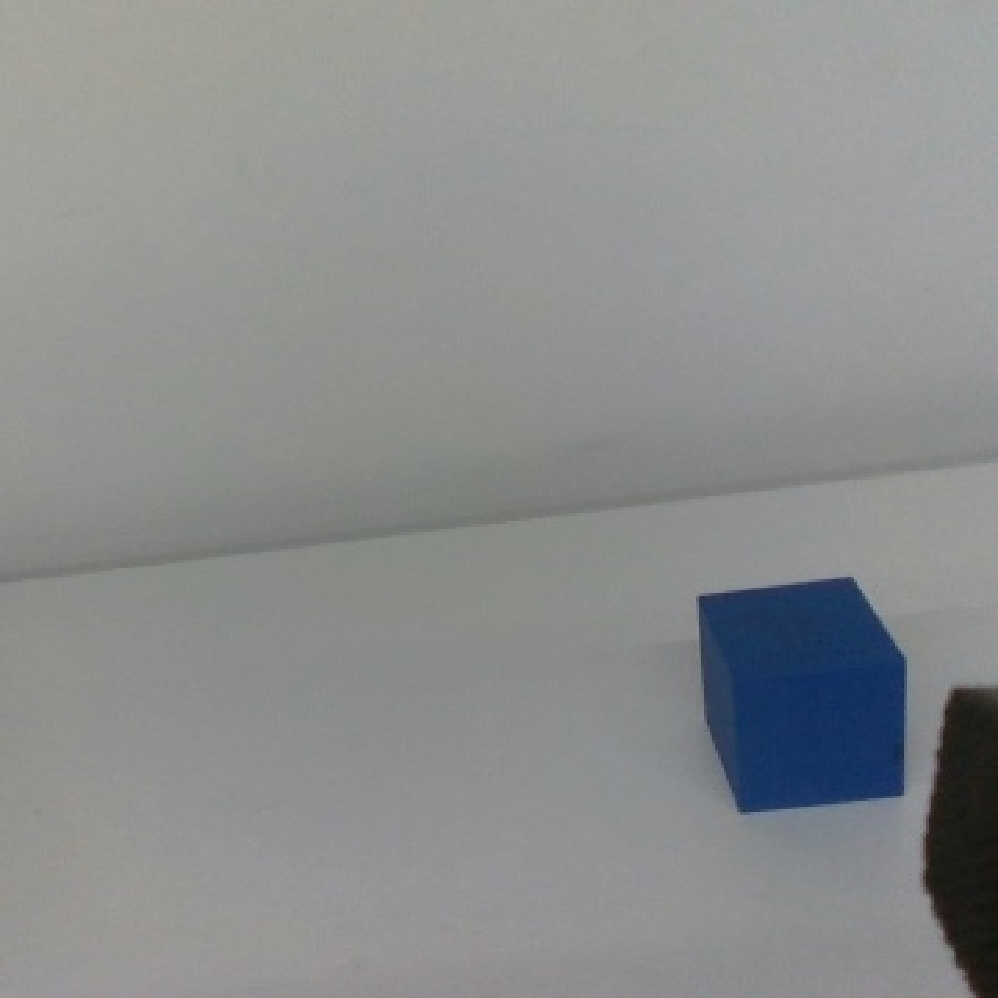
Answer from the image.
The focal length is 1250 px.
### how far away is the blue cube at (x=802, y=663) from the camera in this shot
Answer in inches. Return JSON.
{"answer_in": 14.6}

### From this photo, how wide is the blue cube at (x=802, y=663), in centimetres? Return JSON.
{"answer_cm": 6.3}

